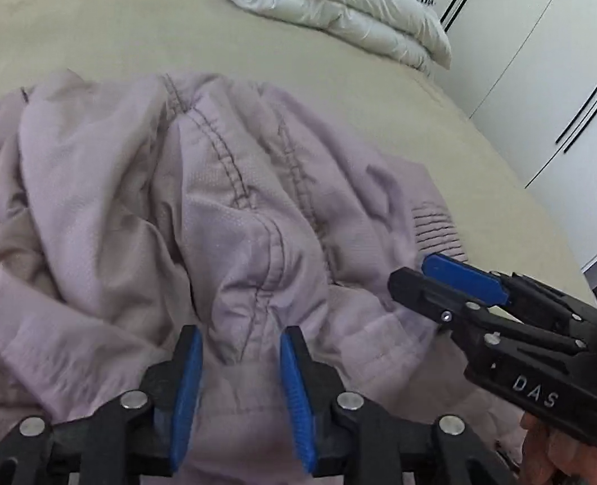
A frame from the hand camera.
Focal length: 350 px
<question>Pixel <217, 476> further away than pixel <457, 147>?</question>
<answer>no</answer>
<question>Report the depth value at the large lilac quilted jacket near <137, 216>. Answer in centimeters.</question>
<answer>12.9 centimetres or so.</answer>
